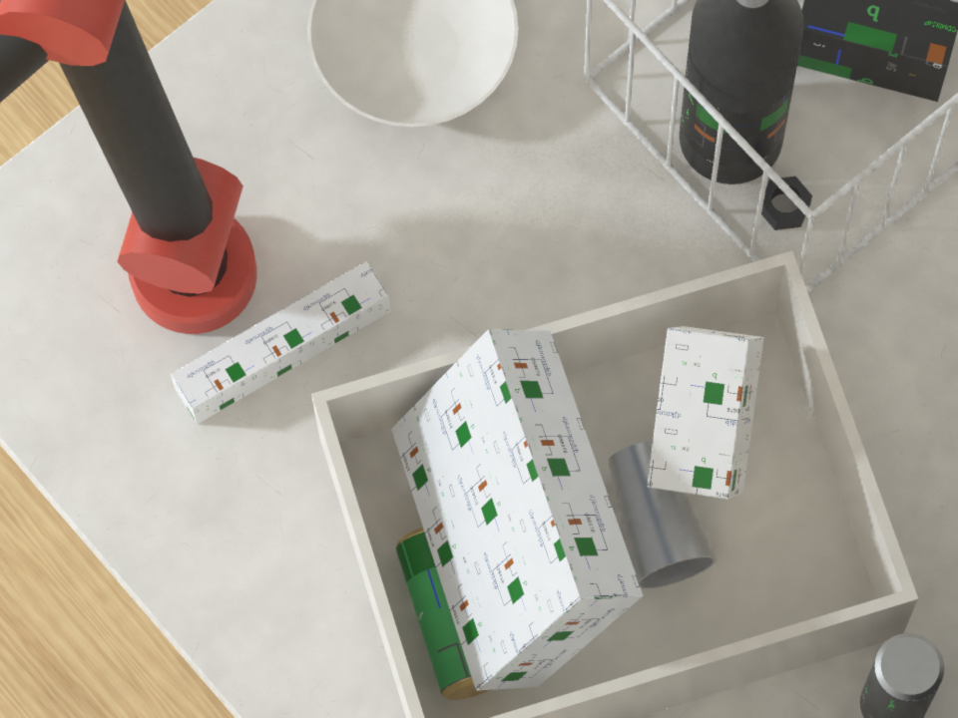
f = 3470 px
Is the can at <902, 678> nearer than 1 meter to the camera or not?
1: Yes 2: No
2: No
distance from camera to the box at <281, 342>?
1: 5.7 meters 2: 2.8 meters
2: 2.8 meters
Is distance camera to the nut at <784, 217> smaller than 6 meters?
1: Yes 2: No
1: Yes
What is the distance between the camera and point <157, 159>?
1: 1.3 meters 2: 0.7 meters 3: 2.6 meters
3: 2.6 meters
